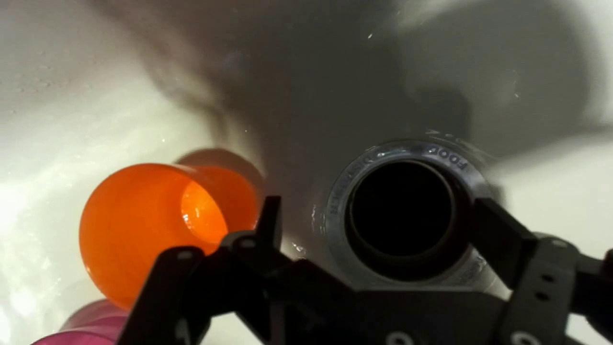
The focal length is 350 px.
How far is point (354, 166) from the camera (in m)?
0.24
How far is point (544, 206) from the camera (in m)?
0.23
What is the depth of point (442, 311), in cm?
8.8
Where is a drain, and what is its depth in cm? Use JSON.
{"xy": [402, 216], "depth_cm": 24.4}
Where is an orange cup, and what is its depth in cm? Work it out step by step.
Pixel: (139, 230)
Opposite edges: (84, 265), (230, 169)
Size in the image = √((230 - 84)² + (265 - 169)²) = 175 px
Real size ≈ 10.1 cm
Distance from the camera = focal length · real size / size in the image = 350 · 10.1 / 175 = 20.2 cm
